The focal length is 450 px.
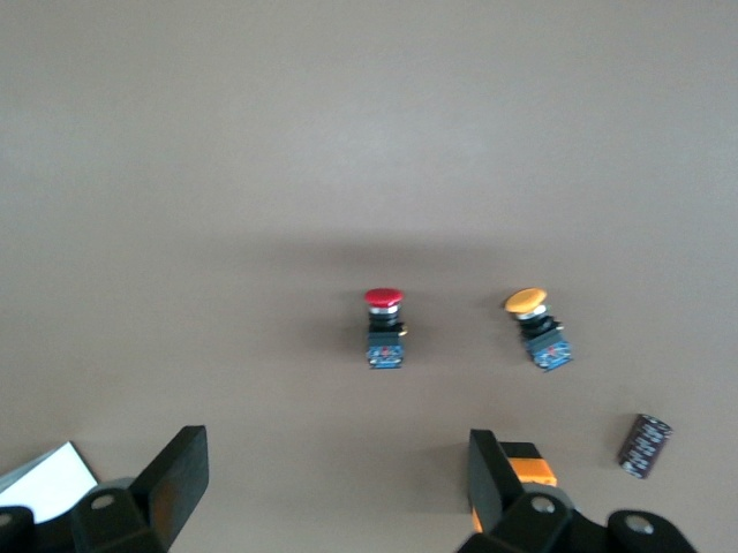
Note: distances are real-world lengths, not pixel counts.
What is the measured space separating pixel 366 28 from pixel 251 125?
0.142 meters

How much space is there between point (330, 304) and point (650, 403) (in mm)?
362

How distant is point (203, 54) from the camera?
1.401 feet

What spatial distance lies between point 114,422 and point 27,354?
0.123 metres

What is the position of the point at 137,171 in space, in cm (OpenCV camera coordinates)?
(-23.9, -11.0, 45.2)

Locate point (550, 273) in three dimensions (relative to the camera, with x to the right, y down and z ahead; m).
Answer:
(0.182, -0.005, 0.454)

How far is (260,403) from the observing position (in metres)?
0.498

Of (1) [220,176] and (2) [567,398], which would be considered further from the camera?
(2) [567,398]

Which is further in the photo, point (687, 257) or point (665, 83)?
point (687, 257)

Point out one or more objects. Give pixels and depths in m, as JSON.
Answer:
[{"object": "small black cylinder", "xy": [646, 444], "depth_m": 0.464}]

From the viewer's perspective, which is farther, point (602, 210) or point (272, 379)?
point (272, 379)

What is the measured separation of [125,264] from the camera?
472mm

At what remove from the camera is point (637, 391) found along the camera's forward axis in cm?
47.6

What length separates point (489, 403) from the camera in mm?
486

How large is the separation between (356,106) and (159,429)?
418 mm

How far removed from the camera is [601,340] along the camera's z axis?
18.34 inches

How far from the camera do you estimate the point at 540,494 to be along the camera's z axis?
0.412ft

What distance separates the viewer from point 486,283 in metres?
0.460
